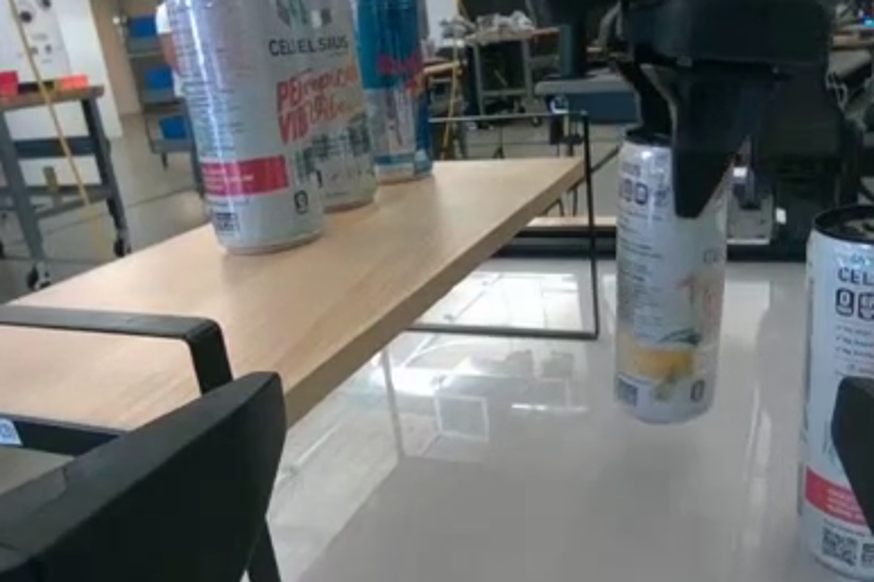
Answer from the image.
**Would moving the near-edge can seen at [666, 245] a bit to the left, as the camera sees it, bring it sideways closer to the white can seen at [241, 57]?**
Yes.

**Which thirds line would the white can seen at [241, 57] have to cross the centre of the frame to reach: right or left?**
Right.

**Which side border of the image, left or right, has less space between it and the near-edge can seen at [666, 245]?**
Right.

